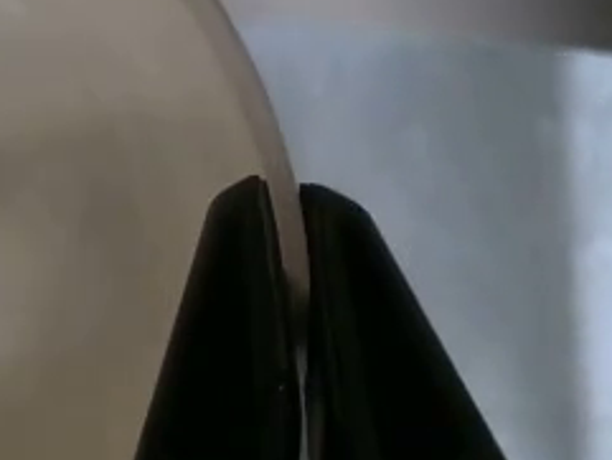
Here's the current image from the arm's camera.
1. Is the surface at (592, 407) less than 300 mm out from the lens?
No
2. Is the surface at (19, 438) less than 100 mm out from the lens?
No
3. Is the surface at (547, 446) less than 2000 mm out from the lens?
Yes
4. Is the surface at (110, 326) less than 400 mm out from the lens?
Yes
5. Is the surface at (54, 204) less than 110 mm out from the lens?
No
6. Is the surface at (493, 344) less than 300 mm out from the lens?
No
